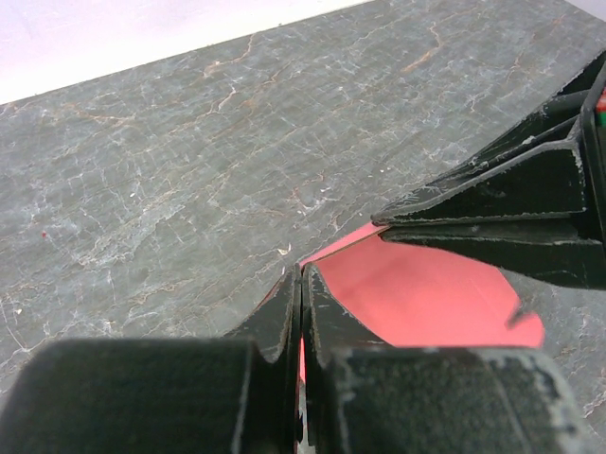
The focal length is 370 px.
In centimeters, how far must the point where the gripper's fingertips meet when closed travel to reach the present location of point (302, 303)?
4.1

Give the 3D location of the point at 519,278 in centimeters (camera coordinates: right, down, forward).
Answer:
(16.2, 3.9, 28.4)

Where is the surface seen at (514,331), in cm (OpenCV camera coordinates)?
(14.5, 7.3, 25.9)

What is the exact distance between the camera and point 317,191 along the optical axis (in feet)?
1.112

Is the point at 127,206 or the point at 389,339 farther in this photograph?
the point at 127,206

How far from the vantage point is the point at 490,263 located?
0.133 meters

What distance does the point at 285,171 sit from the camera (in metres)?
0.354

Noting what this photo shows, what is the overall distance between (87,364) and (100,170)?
387mm

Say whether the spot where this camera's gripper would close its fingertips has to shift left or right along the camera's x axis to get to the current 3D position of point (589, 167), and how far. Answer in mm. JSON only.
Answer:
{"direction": "right", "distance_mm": 77}

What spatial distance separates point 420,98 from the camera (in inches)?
16.01

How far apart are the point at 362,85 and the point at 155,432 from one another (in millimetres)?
439

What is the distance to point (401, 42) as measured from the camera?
1.545 ft

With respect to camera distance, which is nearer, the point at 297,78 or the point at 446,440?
the point at 446,440

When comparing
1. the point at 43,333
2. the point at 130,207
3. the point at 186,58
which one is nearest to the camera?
the point at 43,333

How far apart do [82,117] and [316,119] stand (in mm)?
261

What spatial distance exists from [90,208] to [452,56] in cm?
43.6

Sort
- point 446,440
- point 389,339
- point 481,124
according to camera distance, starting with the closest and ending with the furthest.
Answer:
1. point 446,440
2. point 389,339
3. point 481,124

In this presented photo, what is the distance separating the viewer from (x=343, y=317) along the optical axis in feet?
0.308

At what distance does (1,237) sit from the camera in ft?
1.063

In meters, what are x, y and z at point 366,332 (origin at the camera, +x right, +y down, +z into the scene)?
(0.013, 0.023, 0.082)

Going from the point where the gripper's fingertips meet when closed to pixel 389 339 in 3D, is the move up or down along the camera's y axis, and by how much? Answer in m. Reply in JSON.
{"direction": "down", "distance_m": 0.056}

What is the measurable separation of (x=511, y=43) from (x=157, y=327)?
1.680 feet

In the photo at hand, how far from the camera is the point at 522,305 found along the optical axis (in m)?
0.272

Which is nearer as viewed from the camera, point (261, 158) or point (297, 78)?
point (261, 158)

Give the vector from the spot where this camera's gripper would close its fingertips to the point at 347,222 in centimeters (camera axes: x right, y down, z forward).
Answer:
(3.6, -2.4, 17.0)

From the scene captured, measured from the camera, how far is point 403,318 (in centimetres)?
25.7

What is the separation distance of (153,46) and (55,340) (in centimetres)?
38.1
